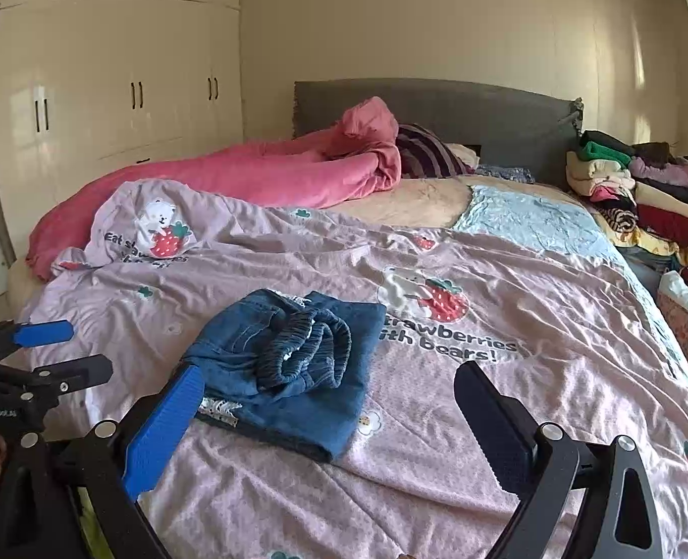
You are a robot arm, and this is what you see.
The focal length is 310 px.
If I drew a straight line from the surface at [422, 255] to the surface at [226, 385], how long would it be in m? 0.477 m.
Which sits closer to the camera, the surface at [519, 448] or the surface at [226, 385], in this frame? The surface at [519, 448].
How far back from the lens is the surface at [412, 76] in m? 1.919 m.
I wonder if the surface at [422, 255] is further away from the camera than the surface at [307, 305]. Yes.
the depth at the surface at [118, 190] in m? 0.594 m.
